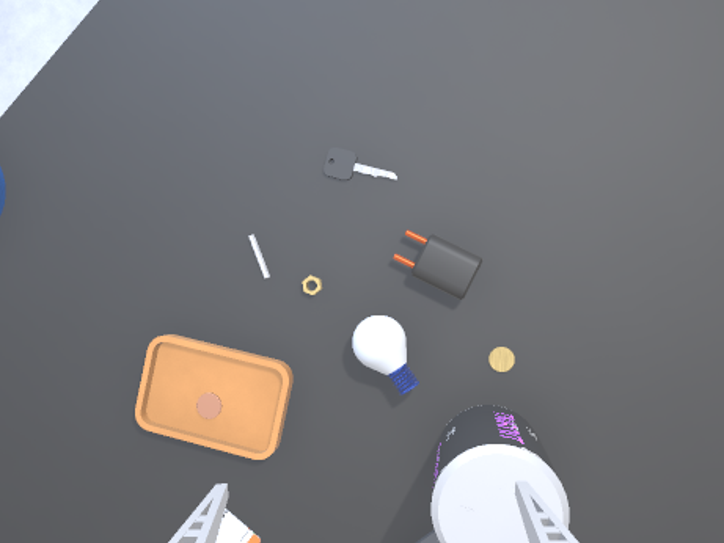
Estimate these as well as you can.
What's the camera depth reading for the coin seen at (501, 358) (centimetres)?
Answer: 42.6 centimeters
Is the bulb seen at (383, 350) further back in the scene than the can seen at (487, 490)? Write 1 for yes and 0 for no.
Answer: 1
Is it more than 20 centimeters from the camera to the key seen at (349, 165)? Write 1 for yes and 0 for no.
Answer: 1
Find the real distance, not the image one, between the spot at (68, 455) and the coin seen at (501, 358). Give it in centimetres.
Answer: 34.9 centimeters
what is distance between the spot at (577, 336) and the bulb seen at (383, 350)
Give it in centimetres.
Answer: 13.8 centimeters
the depth at the nut seen at (307, 287) (centimetres)?
Answer: 44.6 centimeters
Checking: how far is the spot at (143, 222) from my camera right now (centimetres)?
Answer: 47.2 centimeters
